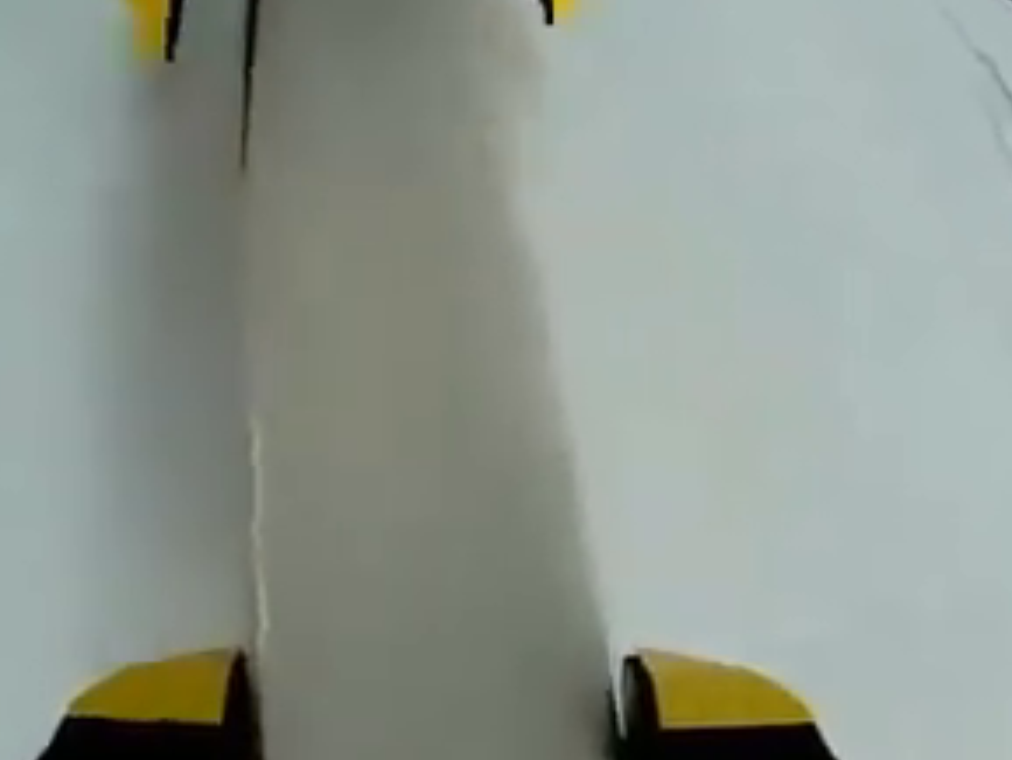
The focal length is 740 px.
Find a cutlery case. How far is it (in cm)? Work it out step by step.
Location: (418, 425)
Edge pixels: (251, 403), (551, 375)
Apparent size = √((551 - 251)² + (403 - 375)²) = 301 px
Real size ≈ 5.2 cm
Distance from the camera = focal length × real size / apparent size = 740 × 5.2 / 301 = 12.8 cm
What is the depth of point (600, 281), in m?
0.175
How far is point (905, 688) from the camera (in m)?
0.136
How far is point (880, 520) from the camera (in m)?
0.155
